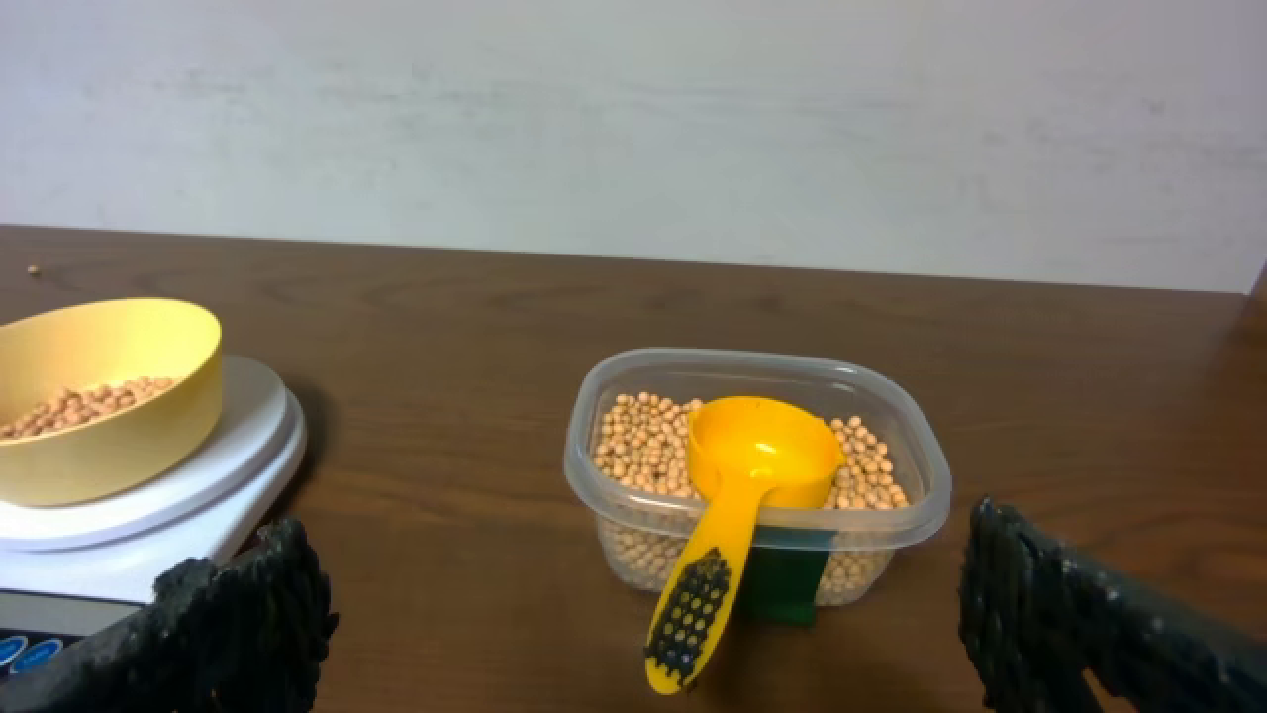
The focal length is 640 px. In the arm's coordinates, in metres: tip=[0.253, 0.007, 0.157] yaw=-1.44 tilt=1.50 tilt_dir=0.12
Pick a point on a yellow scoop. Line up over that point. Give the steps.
Yellow scoop: pixel (763, 456)
Where the gripper would land: below the image
Offset right in the image ≈ 0.062 m
Offset up in the image ≈ 0.160 m
Image right, in the arm's axes = (cos(yaw), sin(yaw)) = (cos(-1.44), sin(-1.44)) = (0.130, -0.991)
Image up, in the arm's axes = (-sin(yaw), cos(yaw)) = (0.991, 0.130)
Move = offset right * image right + offset up * image up = 0.062 * (0.130, -0.991) + 0.160 * (0.991, 0.130) = (0.167, -0.041) m
New position = tip + move = (0.253, 0.007) + (0.167, -0.041) = (0.420, -0.034) m
Distance to move = sqrt(0.167^2 + (-0.041)^2) = 0.172 m
Lined up before moving (within 0.02 m)? 0.172 >= 0.02, so no
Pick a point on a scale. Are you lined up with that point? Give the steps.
Scale: pixel (86, 553)
Where the gripper would land: below the image
Offset right in the image ≈ -0.227 m
Offset up in the image ≈ 0.129 m
Image right, in the arm's axes = (cos(yaw), sin(yaw)) = (cos(-1.44), sin(-1.44)) = (0.130, -0.991)
Image up, in the arm's axes = (-sin(yaw), cos(yaw)) = (0.991, 0.130)
Move = offset right * image right + offset up * image up = -0.227 * (0.130, -0.991) + 0.129 * (0.991, 0.130) = (0.098, 0.242) m
New position = tip + move = (0.253, 0.007) + (0.098, 0.242) = (0.351, 0.249) m
Distance to move = sqrt(0.098^2 + 0.242^2) = 0.261 m
Lined up (within 0.02 m)? 0.261 >= 0.02, so no
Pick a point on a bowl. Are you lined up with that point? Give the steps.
Bowl: pixel (121, 339)
Where the gripper would land: below the image
Offset right in the image ≈ -0.263 m
Offset up in the image ≈ 0.228 m
Image right, in the arm's axes = (cos(yaw), sin(yaw)) = (cos(-1.44), sin(-1.44)) = (0.130, -0.991)
Image up, in the arm's axes = (-sin(yaw), cos(yaw)) = (0.991, 0.130)
Move = offset right * image right + offset up * image up = -0.263 * (0.130, -0.991) + 0.228 * (0.991, 0.130) = (0.192, 0.290) m
New position = tip + move = (0.253, 0.007) + (0.192, 0.290) = (0.445, 0.297) m
Distance to move = sqrt(0.192^2 + 0.290^2) = 0.348 m
Lined up (within 0.02 m)? 0.348 >= 0.02, so no
